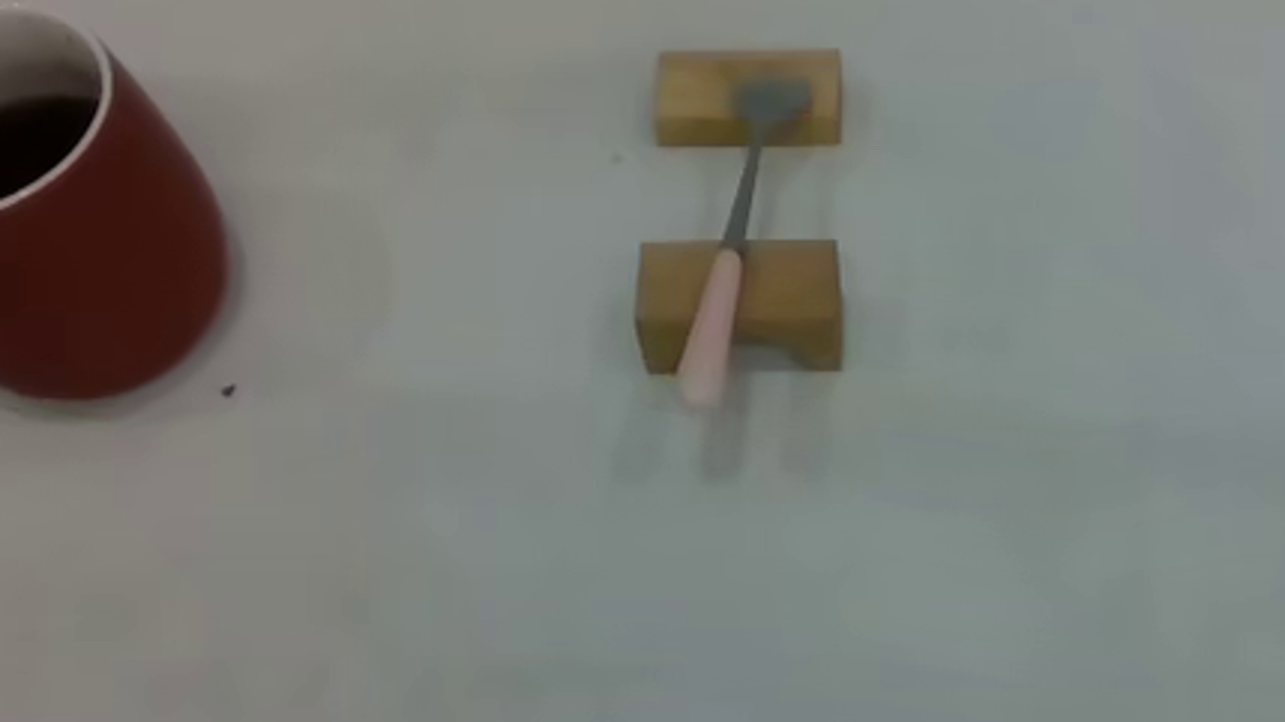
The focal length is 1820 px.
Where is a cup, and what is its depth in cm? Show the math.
Pixel: (61, 223)
Edges: (76, 31), (76, 399)
Apparent span = 399 − 31 = 368 px
Real span ≈ 10.6 cm
Depth = focal length × real span ÷ apparent span = 1820 × 10.6 ÷ 368 = 52.4 cm
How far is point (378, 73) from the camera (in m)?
0.616
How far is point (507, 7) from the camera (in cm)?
62.9
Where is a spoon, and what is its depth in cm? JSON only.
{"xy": [723, 253], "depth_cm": 54.7}
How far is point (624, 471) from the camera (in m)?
0.545
